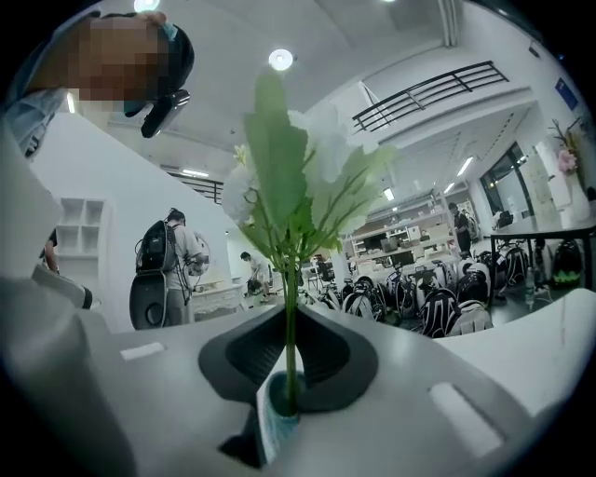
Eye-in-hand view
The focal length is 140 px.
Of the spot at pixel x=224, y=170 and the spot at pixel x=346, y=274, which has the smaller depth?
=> the spot at pixel x=346, y=274
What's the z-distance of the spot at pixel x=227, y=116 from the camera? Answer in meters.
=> 3.81 m
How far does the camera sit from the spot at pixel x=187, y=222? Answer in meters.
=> 1.71 m
